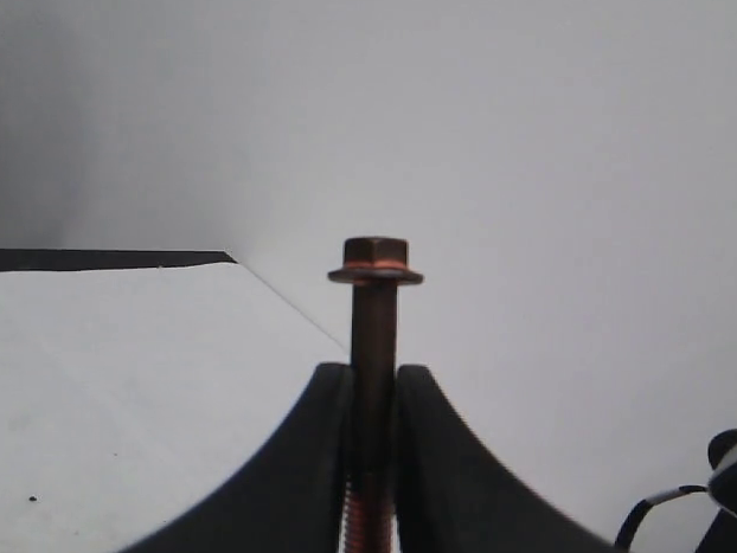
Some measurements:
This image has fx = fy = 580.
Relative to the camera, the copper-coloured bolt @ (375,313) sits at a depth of 4.8 inches.
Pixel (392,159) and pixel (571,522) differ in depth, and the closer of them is pixel (571,522).
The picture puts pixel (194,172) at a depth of 33.5 inches.
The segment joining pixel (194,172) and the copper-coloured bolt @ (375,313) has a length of 31.0 inches.
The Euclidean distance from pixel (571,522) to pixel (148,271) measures 26.7 inches.
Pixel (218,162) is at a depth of 32.6 inches.
